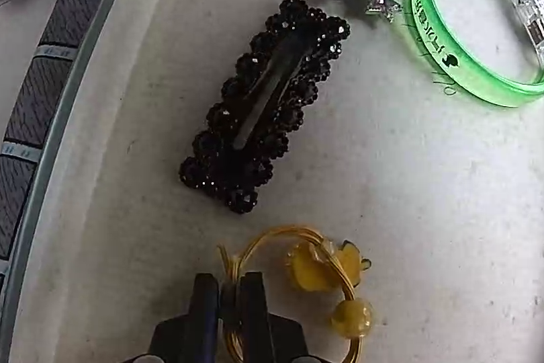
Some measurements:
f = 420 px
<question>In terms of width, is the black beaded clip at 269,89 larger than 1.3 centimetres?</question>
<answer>yep</answer>
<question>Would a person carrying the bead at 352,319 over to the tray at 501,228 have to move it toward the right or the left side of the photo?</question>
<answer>right</answer>
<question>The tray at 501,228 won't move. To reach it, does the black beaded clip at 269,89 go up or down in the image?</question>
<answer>down</answer>
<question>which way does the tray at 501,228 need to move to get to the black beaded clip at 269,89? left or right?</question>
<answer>left</answer>
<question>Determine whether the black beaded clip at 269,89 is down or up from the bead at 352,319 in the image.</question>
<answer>up</answer>
